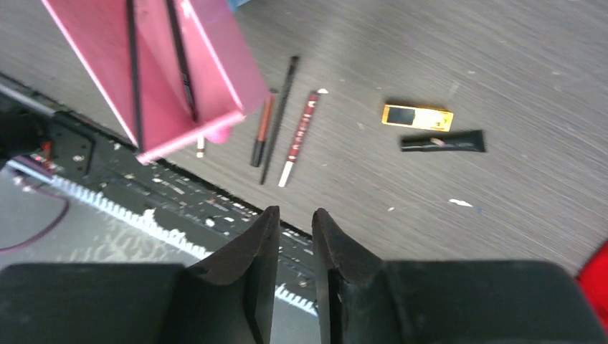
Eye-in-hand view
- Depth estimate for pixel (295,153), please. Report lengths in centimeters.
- Approximately 41.2 cm.
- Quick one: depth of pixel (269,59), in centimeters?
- Approximately 38.0 cm.
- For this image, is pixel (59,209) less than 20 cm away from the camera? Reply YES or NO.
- NO.
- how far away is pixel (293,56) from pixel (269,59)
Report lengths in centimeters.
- Approximately 3.1 cm.
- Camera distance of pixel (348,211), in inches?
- Approximately 17.4 in.
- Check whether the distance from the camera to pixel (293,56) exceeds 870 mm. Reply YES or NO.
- NO.
